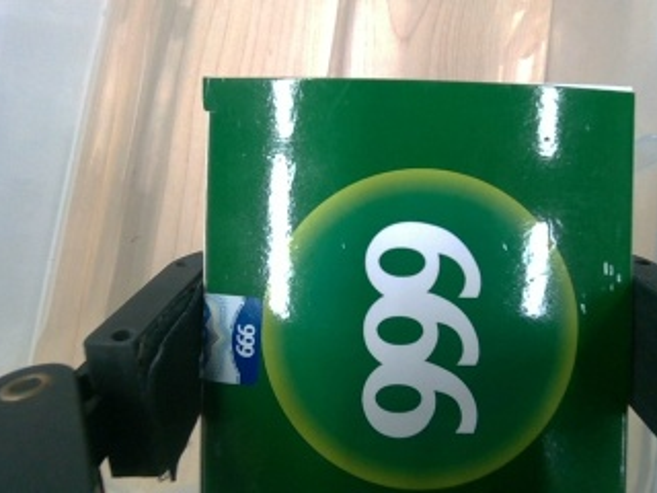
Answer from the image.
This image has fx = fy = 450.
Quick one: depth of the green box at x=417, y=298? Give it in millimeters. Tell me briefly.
In this image, the depth of the green box at x=417, y=298 is roughly 74 mm.
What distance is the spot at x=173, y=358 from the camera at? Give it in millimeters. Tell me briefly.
The camera is separated from the spot at x=173, y=358 by 73 mm.
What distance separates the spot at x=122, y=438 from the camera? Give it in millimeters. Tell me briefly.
From where the picture was taken, the spot at x=122, y=438 is about 70 mm away.
